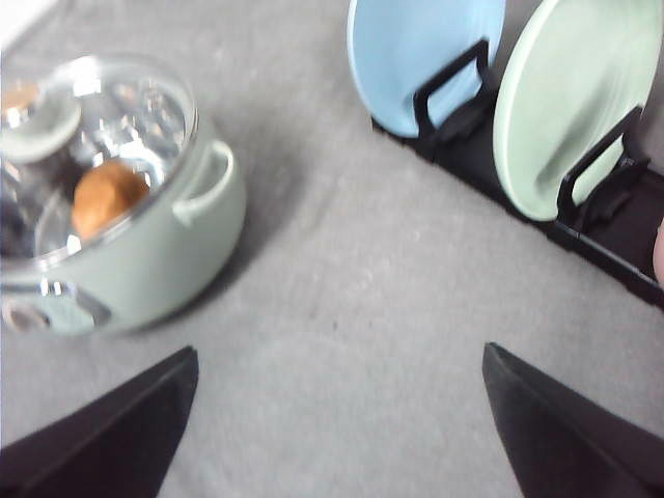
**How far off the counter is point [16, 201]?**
7.9 cm

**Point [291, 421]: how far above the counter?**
0.0 cm

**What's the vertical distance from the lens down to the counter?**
38.9 cm

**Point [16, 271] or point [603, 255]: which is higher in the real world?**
point [16, 271]

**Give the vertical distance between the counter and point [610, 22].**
13.1 cm

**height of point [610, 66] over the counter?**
9.3 cm

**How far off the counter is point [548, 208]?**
3.4 cm

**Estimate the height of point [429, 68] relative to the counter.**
6.1 cm

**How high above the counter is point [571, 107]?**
8.0 cm

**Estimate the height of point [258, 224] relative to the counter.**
0.0 cm

